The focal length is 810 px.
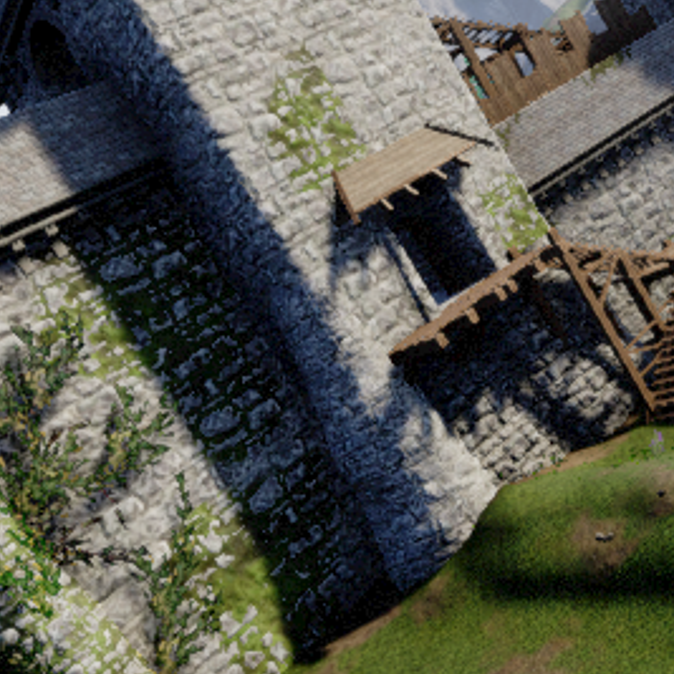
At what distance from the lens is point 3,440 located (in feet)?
63.0

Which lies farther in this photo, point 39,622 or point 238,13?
point 238,13

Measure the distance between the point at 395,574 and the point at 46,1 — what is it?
751 inches

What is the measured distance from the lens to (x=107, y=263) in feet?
71.4

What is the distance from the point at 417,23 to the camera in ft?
86.2

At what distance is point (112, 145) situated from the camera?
72.8ft

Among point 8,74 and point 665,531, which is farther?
point 8,74

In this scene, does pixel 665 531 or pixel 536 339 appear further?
pixel 536 339

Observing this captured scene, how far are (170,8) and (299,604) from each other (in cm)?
1641

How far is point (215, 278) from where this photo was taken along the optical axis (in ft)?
76.9

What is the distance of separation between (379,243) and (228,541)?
30.5 feet

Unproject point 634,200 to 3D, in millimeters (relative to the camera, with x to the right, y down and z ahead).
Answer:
(11538, -5267, 32160)

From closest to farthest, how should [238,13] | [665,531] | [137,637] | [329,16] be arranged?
[665,531] → [137,637] → [238,13] → [329,16]

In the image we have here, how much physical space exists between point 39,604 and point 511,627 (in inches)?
422

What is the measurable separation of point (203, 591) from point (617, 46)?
2626cm

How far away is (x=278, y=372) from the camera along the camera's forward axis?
78.0ft

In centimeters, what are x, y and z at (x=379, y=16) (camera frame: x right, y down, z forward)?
(127, -988, 2543)

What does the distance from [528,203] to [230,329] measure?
1090 centimetres

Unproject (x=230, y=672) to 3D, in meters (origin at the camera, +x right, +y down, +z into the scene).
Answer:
(-2.80, 8.80, 20.72)

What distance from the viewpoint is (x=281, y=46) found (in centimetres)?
2302

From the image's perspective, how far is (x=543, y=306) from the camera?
25.7m

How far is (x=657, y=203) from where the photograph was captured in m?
32.5

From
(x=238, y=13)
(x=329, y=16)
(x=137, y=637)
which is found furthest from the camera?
(x=329, y=16)
